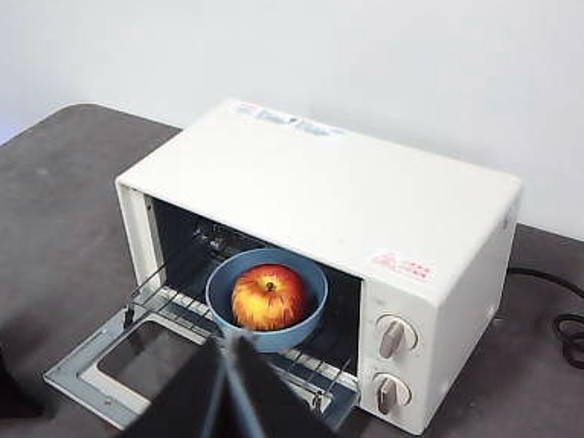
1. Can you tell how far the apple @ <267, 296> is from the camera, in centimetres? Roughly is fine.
65 cm
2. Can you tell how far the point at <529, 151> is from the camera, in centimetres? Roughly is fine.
90 cm
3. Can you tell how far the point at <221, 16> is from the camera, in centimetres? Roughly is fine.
102 cm
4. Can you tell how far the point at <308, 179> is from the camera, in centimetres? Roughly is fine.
70 cm
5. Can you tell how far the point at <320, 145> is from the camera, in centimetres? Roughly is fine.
75 cm
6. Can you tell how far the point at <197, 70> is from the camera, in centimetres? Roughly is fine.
110 cm
